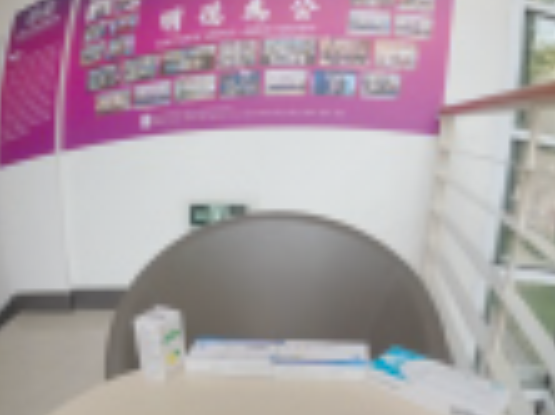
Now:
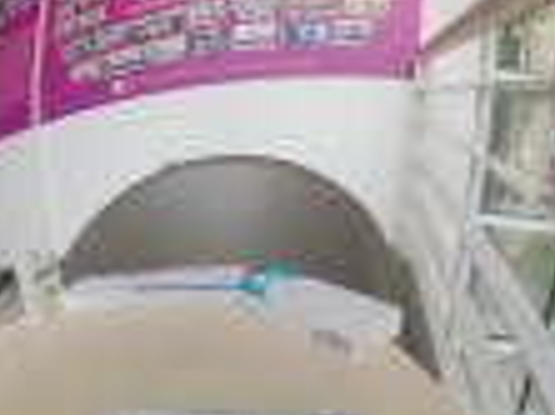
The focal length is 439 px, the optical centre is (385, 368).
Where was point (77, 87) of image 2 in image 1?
[103, 116]
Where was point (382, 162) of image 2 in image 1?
[404, 215]
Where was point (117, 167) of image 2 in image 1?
[142, 203]
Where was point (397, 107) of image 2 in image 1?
[420, 162]
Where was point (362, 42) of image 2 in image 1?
[389, 96]
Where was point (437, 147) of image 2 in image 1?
[456, 202]
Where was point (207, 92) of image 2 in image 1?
[237, 135]
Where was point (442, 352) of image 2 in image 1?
hidden
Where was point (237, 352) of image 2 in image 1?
out of view
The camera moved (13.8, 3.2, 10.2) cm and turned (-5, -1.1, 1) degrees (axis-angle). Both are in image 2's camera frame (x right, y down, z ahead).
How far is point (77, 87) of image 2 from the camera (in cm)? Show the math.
Match in image 1: (103, 116)
Lens distortion: too large to triangulate
Depth by eye: about 152.1 cm
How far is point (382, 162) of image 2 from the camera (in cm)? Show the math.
Match in image 1: (404, 215)
Lens distortion: too large to triangulate
Depth by eye: about 196.8 cm
